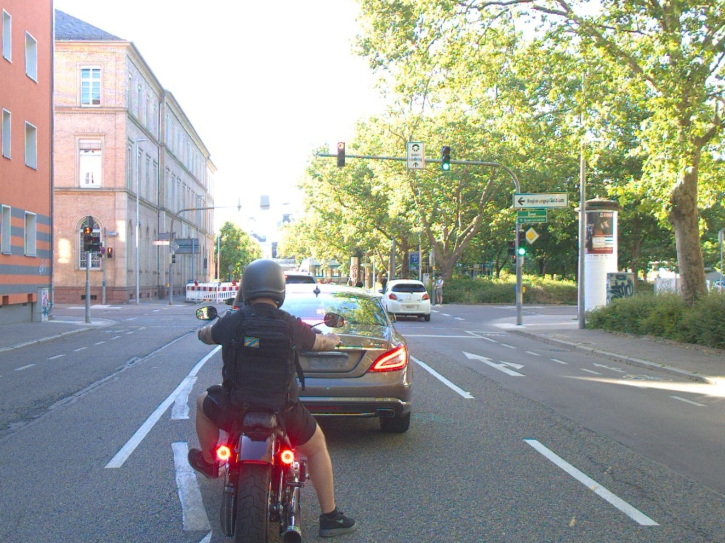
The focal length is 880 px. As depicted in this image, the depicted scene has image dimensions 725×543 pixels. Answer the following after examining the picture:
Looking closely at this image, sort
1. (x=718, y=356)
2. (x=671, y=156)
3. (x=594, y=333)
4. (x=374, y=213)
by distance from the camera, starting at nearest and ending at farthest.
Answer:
(x=718, y=356) → (x=671, y=156) → (x=594, y=333) → (x=374, y=213)

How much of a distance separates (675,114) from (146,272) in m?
40.6

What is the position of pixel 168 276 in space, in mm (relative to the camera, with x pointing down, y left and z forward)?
(317, 13735, 61834)

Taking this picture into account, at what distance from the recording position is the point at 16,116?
26543 millimetres

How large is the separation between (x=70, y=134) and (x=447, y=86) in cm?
2965

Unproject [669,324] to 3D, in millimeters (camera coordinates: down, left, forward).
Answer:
(1201, -7222, 21350)

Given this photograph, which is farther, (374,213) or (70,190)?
(374,213)

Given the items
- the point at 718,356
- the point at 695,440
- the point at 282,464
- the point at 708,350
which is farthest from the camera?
the point at 708,350

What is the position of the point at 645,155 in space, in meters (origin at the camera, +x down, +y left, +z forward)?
(-2.58, -6.56, 21.08)

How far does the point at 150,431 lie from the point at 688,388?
8465 mm

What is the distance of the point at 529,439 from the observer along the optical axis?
8.69 metres

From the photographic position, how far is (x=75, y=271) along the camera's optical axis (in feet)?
155

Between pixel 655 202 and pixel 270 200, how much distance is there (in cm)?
3221

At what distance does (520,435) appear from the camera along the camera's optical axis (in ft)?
29.1

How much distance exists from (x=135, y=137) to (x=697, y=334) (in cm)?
3769

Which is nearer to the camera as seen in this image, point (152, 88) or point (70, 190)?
point (70, 190)

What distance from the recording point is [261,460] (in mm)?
4273

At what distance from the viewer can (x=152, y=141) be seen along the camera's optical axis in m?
56.4

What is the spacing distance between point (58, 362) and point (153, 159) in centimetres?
4277

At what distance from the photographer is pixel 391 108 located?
2053 inches

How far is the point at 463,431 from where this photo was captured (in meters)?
9.08

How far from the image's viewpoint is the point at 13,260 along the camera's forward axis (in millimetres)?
26313
